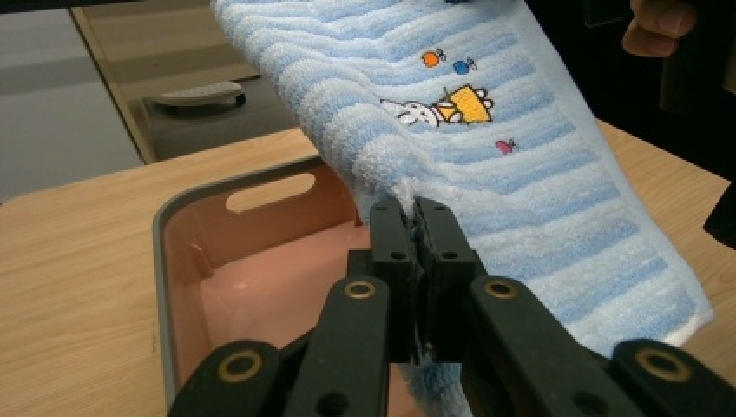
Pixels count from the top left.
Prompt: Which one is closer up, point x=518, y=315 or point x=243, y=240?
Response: point x=518, y=315

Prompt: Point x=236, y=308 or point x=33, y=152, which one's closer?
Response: point x=236, y=308

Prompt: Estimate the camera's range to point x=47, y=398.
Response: ~275 millimetres

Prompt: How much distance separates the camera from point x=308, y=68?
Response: ~149 millimetres

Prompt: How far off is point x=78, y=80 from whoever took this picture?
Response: ~1143 millimetres

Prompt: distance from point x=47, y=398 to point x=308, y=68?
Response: ~314 millimetres

